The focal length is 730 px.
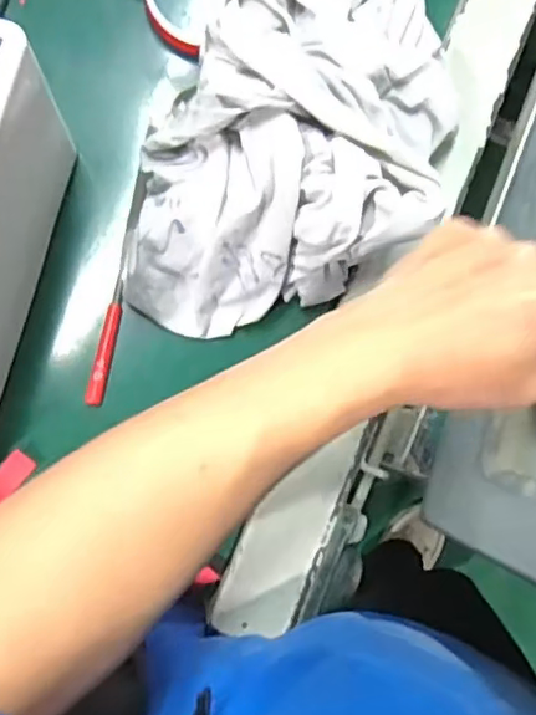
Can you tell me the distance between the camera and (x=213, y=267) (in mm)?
413

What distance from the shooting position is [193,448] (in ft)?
0.796

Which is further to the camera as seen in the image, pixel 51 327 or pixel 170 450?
pixel 51 327

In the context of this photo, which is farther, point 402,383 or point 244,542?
point 244,542

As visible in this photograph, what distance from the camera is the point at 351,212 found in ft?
1.237

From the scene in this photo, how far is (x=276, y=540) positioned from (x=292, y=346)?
20.1 cm

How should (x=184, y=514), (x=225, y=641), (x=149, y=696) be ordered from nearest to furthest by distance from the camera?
(x=184, y=514)
(x=149, y=696)
(x=225, y=641)

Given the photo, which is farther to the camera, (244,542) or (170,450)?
(244,542)

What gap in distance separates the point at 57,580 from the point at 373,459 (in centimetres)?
28.3

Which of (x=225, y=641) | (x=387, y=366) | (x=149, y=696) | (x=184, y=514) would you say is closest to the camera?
(x=184, y=514)

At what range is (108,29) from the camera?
0.450 meters

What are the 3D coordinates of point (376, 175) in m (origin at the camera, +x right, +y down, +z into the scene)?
(0.057, -0.096, 0.382)

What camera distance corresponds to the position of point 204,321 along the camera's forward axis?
1.449ft

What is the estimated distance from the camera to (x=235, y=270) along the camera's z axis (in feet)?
1.377

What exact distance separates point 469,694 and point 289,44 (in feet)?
1.105

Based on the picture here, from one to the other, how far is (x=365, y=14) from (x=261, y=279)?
0.178 meters

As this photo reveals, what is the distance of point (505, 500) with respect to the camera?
366 mm

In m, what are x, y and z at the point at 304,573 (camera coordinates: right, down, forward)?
(0.021, 0.128, 0.444)

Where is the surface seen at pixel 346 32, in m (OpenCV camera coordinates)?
(0.047, -0.193, 0.424)

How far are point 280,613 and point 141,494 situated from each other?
238 millimetres

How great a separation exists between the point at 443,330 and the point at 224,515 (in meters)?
0.100

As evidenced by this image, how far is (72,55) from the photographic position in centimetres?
44.7

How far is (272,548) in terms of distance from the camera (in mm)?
439
